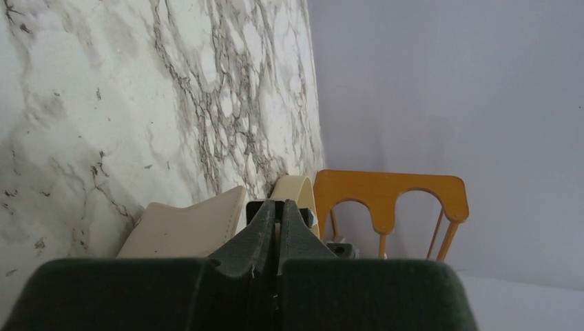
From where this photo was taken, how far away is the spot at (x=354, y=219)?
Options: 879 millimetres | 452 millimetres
879 millimetres
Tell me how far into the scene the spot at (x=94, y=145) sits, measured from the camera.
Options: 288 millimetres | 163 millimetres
163 millimetres
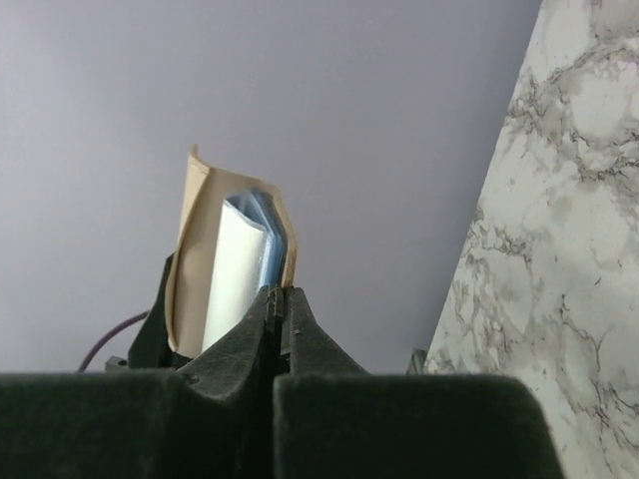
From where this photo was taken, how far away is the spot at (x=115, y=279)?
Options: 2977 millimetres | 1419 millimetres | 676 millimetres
676 millimetres
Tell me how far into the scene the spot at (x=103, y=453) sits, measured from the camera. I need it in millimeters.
29 millimetres.
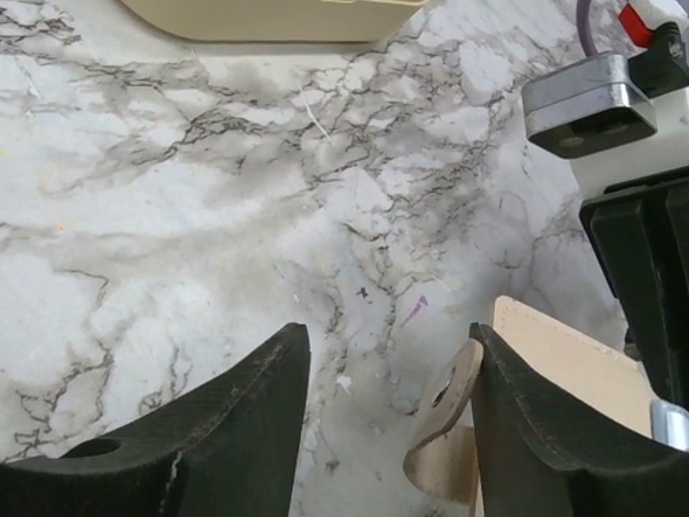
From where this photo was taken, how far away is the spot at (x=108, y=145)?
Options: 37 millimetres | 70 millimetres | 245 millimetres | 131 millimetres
245 millimetres
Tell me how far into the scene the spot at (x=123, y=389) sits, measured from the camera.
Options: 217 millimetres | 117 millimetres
217 millimetres
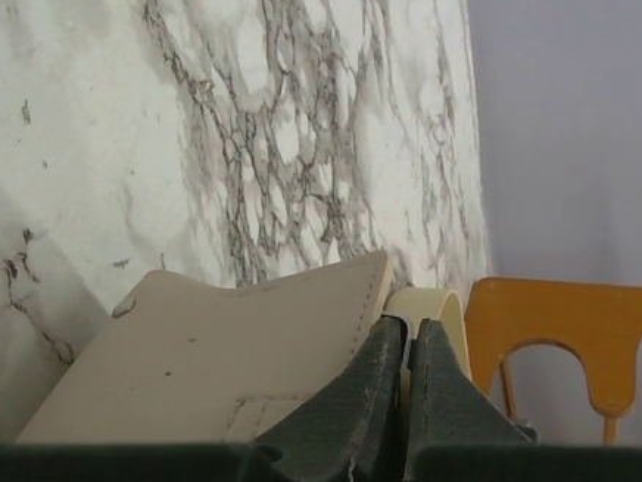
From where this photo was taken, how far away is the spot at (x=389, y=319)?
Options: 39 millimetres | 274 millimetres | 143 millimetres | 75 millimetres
143 millimetres
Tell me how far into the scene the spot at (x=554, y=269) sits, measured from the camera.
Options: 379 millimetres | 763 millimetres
763 millimetres
